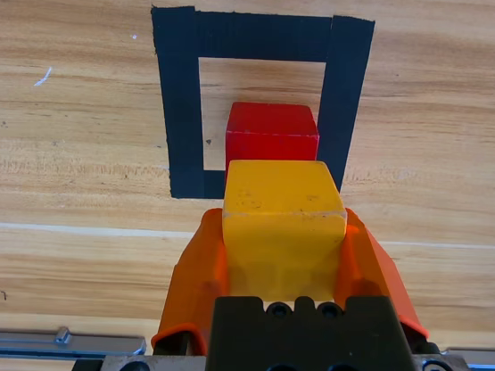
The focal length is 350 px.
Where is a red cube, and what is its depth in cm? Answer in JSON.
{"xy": [271, 132], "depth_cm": 14.9}
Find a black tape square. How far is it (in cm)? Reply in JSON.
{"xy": [184, 113], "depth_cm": 18.5}
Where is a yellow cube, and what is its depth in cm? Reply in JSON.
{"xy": [285, 213], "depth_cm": 11.3}
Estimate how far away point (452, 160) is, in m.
0.199
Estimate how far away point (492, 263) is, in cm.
24.3
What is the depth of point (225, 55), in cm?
16.8
